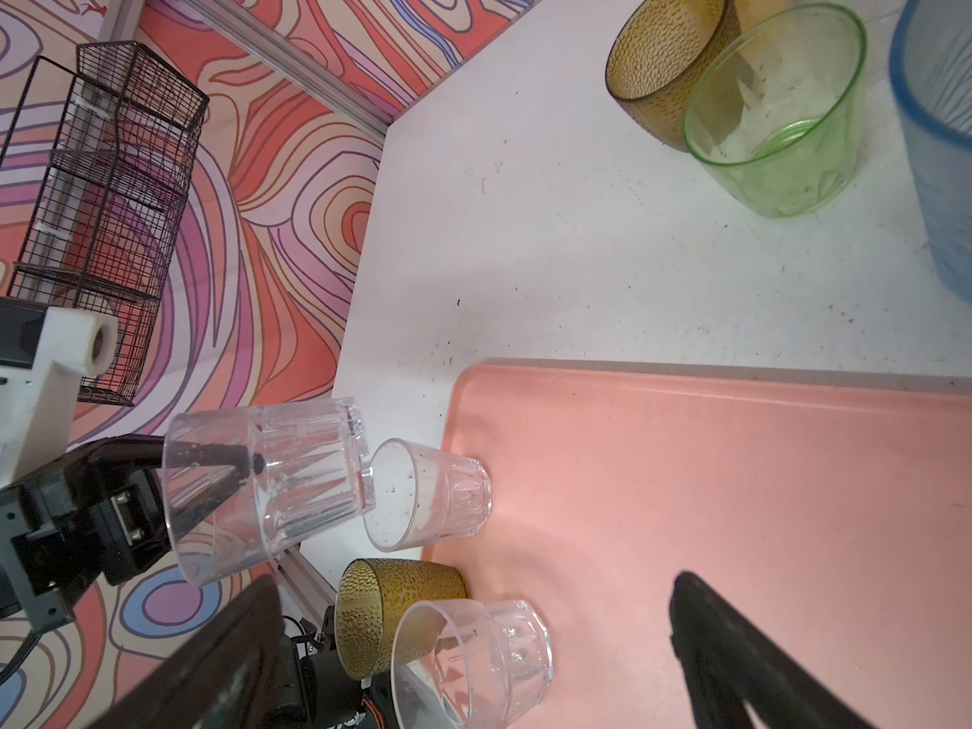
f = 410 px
Q1. what correction lines the end effector up with the blue tumbler at x=951, y=36? horizontal and vertical
A: 0.14 metres left, 0.11 metres up B: 0.14 metres right, 0.11 metres down C: 0.14 metres left, 0.11 metres down D: 0.14 metres right, 0.11 metres up
A1. D

Q2. Homework: in the wrist camera image, how far above or below the gripper axis is the amber tumbler at x=676, y=34?
A: 0.15 metres down B: 0.15 metres up
A2. B

Q3. Looking down from my wrist, is the tray at x=875, y=514 off to my left?
A: No B: Yes
A3. A

Q4. In order to align with the amber tumbler at x=676, y=34, should the arm translate left or right?
A: right B: left
A4. A

Q5. Still short of the blue tumbler at x=951, y=36 after the jaws advance 0.14 metres straight ahead?
A: Yes B: No
A5. B

